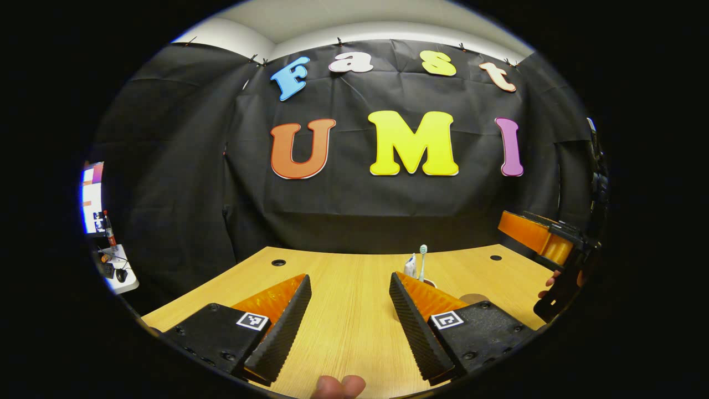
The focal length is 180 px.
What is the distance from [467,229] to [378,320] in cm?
58.4

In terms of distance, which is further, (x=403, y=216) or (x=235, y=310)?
(x=403, y=216)

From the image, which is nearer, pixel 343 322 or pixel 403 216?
pixel 343 322

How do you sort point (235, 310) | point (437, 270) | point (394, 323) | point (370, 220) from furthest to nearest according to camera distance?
point (370, 220)
point (437, 270)
point (394, 323)
point (235, 310)

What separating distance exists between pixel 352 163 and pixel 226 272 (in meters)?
0.682

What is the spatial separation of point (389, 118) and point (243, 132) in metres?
0.700

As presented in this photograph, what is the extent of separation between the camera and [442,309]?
7.9cm

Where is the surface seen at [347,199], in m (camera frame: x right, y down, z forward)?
(-0.022, -0.018, 0.721)

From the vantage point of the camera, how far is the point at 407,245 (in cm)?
69.2

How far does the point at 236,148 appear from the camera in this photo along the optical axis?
693 millimetres

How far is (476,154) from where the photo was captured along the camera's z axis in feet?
2.028

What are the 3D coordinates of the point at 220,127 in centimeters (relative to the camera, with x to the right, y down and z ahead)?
(-66.9, -43.1, 62.6)

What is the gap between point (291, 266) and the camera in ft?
1.867

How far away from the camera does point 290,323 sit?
79 millimetres

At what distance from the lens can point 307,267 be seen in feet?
1.857

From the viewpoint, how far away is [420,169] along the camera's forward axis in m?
0.678

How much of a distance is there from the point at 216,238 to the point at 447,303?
0.924 meters

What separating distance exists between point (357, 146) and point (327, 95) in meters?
0.359

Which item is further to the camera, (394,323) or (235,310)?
(394,323)

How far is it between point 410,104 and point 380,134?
0.771ft

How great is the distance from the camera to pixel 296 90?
0.723 m

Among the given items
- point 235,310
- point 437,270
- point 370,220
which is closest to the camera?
point 235,310

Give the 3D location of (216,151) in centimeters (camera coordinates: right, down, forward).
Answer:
(-66.4, -28.5, 64.1)
